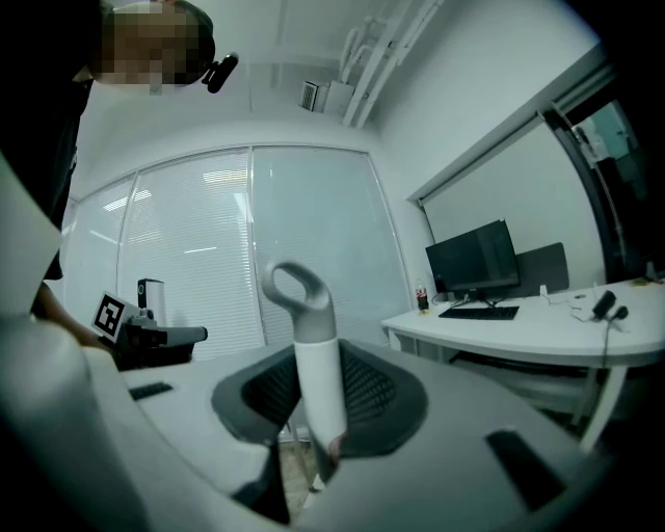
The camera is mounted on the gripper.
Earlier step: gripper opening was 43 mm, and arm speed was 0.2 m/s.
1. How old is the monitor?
Can't tell from the photo.
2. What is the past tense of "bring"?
Brought.
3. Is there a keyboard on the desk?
Yes, a black one.
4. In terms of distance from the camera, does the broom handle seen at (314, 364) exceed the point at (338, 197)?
no
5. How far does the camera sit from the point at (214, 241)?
90 centimeters
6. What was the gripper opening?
The gripper opening was 43 mm.
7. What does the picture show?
A white tube with a grey looped end stands between dark gripper fingers in an office, with a person at the upper left and a desk with a monitor on the right.
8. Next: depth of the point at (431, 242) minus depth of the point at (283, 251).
34 centimeters
